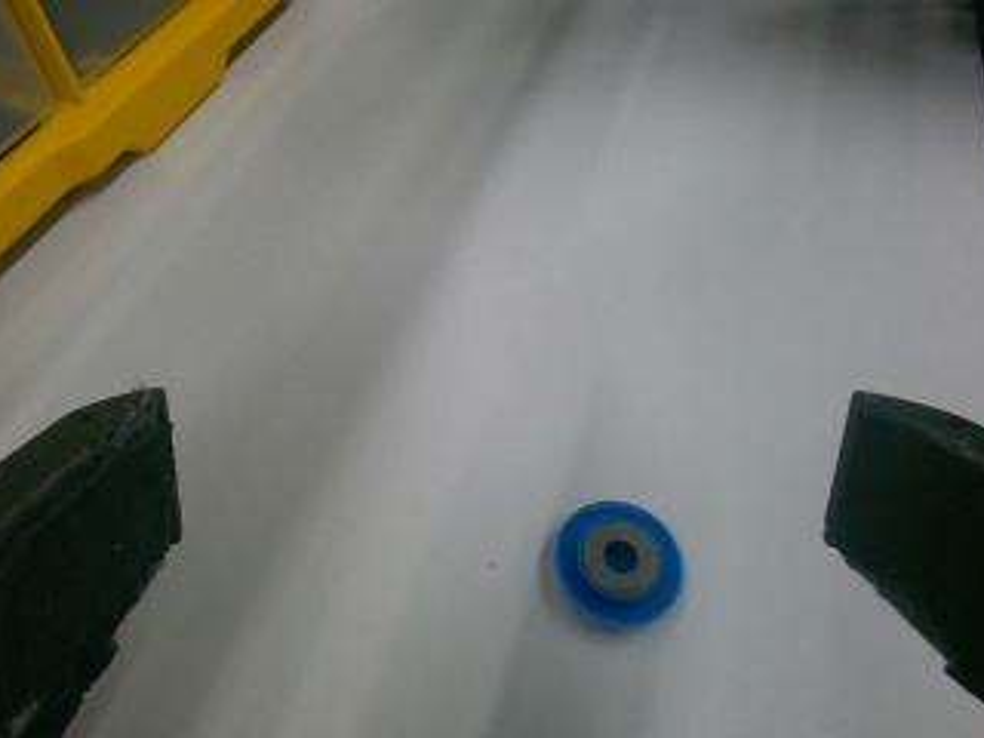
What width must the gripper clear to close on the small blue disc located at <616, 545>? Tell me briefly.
Width-wise, the small blue disc located at <616, 545> comes in at 0.028 metres.
